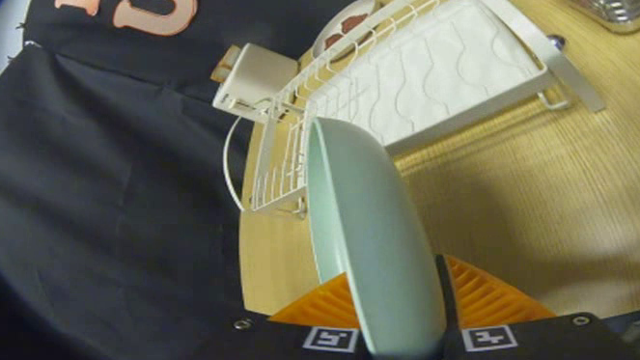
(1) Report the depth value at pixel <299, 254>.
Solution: 47.7 cm.
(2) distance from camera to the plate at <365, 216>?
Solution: 9.8 cm.
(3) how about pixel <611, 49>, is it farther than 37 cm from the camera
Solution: No.
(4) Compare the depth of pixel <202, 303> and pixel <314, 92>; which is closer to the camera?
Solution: Pixel <314, 92>.
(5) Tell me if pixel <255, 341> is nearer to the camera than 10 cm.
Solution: Yes.
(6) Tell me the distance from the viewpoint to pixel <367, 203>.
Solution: 10.1 cm.
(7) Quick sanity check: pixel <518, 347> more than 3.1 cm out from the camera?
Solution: Yes.
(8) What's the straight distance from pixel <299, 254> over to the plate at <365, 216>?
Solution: 39.9 cm.
